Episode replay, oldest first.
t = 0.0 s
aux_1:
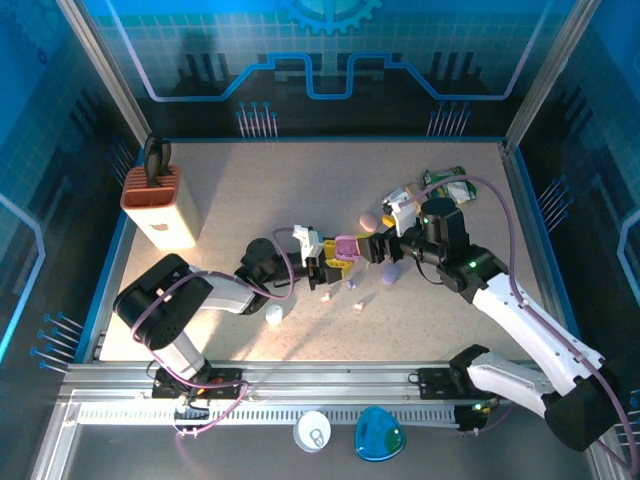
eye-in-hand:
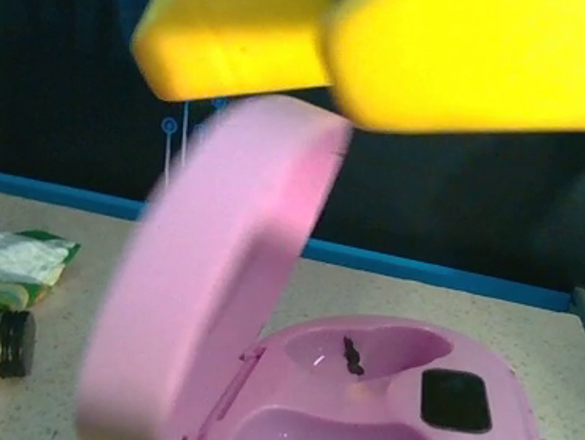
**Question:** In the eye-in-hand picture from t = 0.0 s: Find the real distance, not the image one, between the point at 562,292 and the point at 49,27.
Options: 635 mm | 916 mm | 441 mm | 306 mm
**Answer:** 635 mm

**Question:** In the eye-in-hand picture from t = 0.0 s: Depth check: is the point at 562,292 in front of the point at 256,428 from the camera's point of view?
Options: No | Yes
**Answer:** No

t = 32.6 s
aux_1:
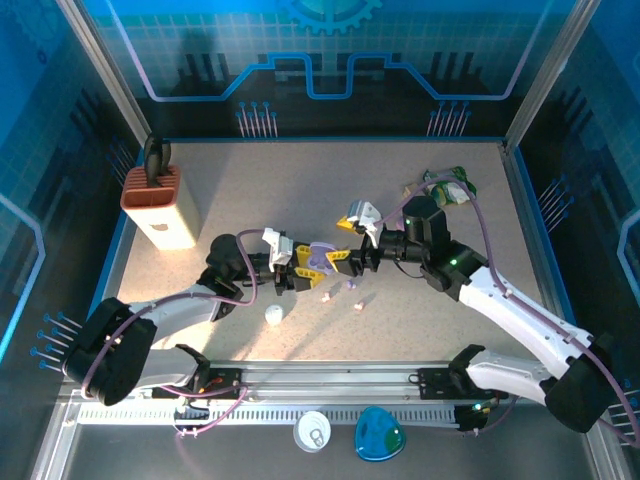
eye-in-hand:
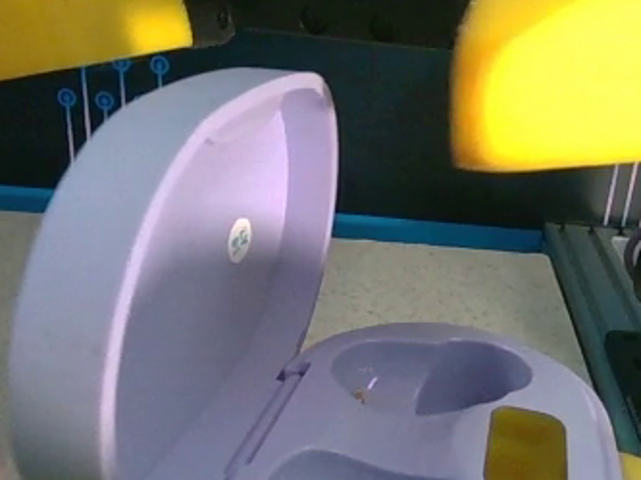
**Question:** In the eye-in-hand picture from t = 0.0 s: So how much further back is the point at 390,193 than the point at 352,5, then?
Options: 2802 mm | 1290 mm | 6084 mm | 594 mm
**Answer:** 594 mm

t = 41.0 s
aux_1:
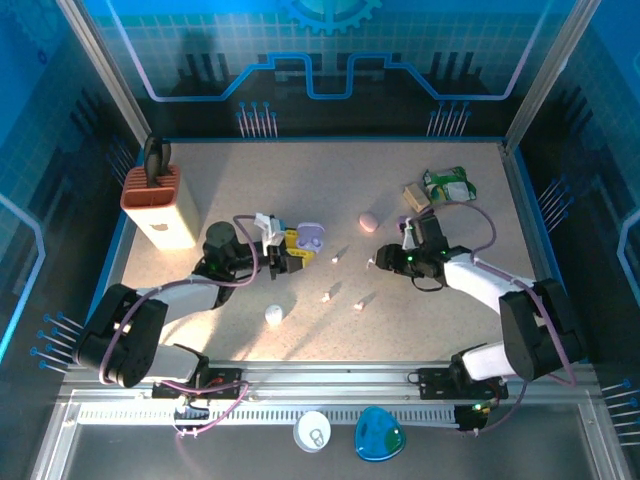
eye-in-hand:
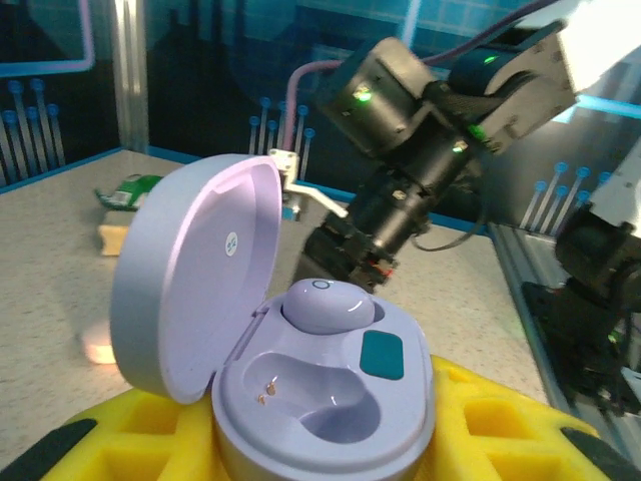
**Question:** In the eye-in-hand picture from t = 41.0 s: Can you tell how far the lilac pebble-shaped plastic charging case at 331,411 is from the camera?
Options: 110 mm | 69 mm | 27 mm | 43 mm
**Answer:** 69 mm

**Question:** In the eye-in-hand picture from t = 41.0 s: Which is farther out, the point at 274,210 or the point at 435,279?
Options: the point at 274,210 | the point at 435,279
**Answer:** the point at 435,279

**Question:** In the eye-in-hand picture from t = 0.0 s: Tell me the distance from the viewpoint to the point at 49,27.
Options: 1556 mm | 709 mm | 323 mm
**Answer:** 709 mm

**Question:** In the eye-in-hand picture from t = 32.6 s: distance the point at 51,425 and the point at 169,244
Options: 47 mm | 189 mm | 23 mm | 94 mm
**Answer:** 23 mm

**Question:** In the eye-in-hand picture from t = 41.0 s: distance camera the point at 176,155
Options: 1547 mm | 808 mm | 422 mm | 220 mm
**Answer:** 808 mm

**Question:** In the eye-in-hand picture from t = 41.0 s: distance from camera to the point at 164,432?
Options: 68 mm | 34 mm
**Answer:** 68 mm

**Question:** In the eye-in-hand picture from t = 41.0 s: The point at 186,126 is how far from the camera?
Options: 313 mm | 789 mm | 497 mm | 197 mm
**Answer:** 789 mm

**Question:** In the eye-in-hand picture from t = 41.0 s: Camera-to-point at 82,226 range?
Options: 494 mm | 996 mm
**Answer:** 494 mm

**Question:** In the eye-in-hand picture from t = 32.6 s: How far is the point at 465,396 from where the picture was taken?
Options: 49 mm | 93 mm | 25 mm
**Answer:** 93 mm

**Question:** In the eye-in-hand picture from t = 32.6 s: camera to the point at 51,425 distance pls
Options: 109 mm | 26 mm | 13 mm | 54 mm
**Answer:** 54 mm

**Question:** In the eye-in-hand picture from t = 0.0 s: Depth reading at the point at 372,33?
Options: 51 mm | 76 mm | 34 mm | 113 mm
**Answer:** 76 mm

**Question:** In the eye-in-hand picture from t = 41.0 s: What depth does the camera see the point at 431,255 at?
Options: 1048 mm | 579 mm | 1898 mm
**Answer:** 579 mm

